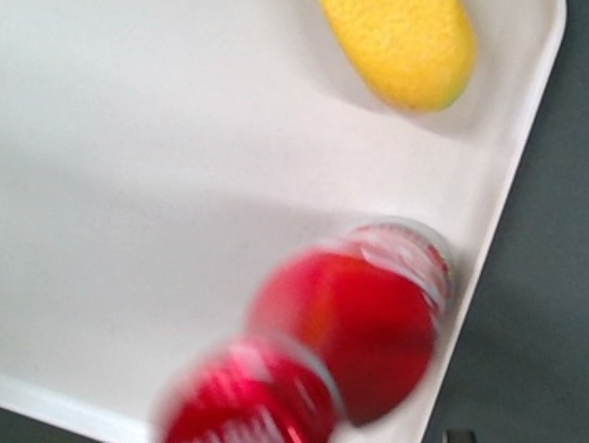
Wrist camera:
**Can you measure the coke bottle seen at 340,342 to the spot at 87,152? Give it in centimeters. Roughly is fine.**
21 cm

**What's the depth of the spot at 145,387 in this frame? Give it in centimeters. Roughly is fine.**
32 cm

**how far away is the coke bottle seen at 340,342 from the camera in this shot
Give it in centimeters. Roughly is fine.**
13 cm

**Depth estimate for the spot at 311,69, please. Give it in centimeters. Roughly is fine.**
28 cm

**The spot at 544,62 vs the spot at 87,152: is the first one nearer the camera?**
yes

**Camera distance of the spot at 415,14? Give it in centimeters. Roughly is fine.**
22 cm

